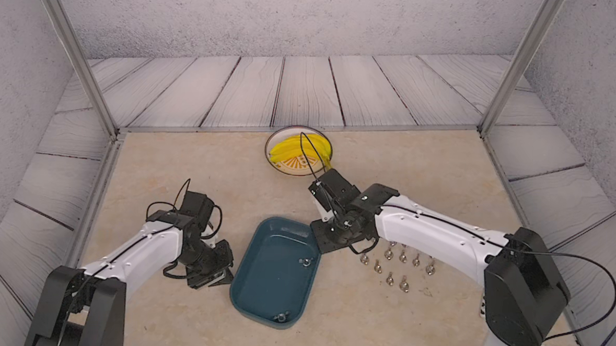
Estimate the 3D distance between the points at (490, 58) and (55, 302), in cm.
113.9
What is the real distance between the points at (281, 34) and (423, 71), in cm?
42.0
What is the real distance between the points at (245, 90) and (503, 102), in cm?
75.9
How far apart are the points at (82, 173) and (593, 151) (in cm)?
123.1
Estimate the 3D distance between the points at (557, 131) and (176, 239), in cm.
91.8
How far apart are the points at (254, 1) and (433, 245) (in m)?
0.713
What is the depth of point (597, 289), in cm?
84.8
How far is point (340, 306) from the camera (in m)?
0.882
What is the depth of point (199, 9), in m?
0.978
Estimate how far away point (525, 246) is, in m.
0.480
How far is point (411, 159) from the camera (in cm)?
115.6
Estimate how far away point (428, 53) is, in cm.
107.7
